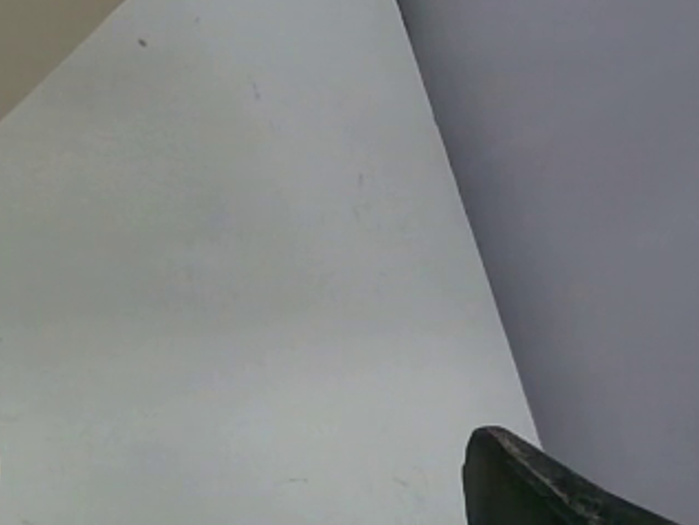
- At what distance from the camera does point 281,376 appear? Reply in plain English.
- Point 281,376 is at a depth of 59.6 centimetres.
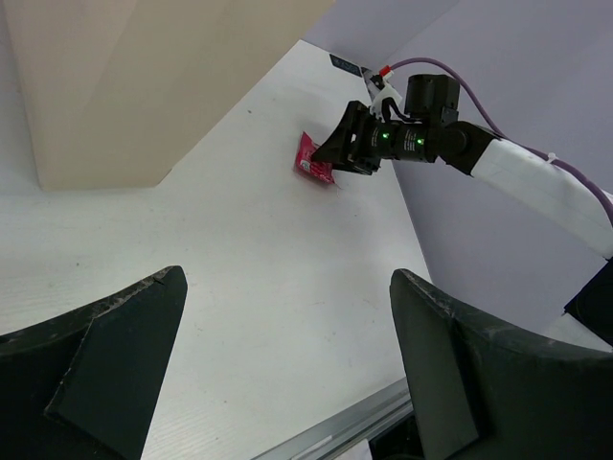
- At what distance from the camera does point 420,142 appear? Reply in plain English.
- Point 420,142 is at a depth of 53.2 centimetres.
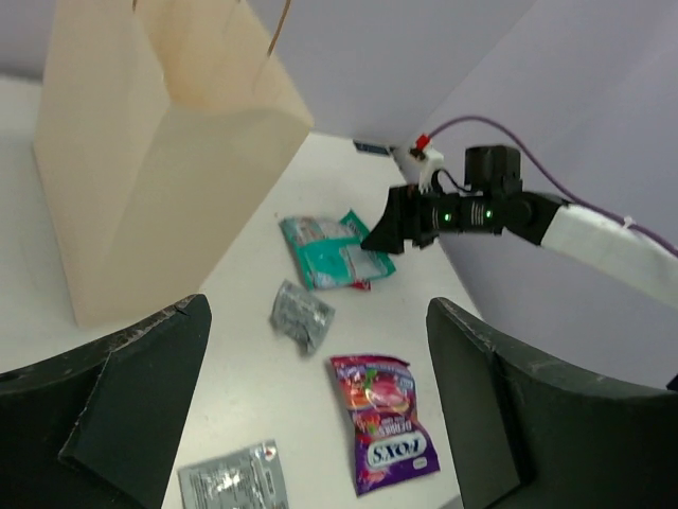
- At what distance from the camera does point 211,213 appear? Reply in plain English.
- Point 211,213 is at a depth of 36.1 centimetres.
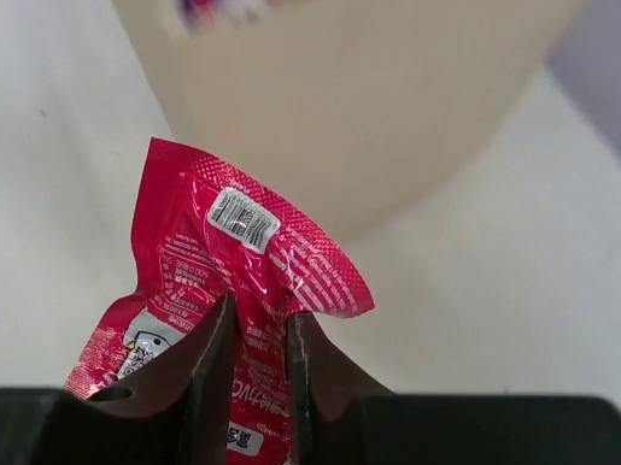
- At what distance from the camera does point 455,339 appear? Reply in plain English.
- Point 455,339 is at a depth of 40.1 centimetres.
